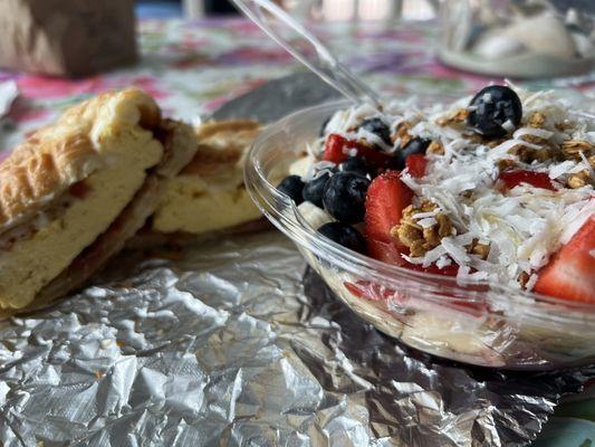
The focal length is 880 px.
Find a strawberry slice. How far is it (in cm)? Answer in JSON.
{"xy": [385, 216], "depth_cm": 26.7}
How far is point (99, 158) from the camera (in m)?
0.306
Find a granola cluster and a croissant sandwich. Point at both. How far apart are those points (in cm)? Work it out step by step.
Granola cluster: at (419, 232), depth ≈ 25.7 cm
Croissant sandwich: at (208, 190), depth ≈ 34.0 cm
Gap across the image ≈ 7.2 cm
Depth gap = 34.0 − 25.7 = 8.3 cm
Distance = √(gap across the image² + depth gap²) = √(7.2² + 8.3²) = 11.0 cm
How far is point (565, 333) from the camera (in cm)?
24.2
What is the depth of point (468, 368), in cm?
28.0
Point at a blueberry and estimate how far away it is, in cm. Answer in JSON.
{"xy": [495, 111], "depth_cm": 29.0}
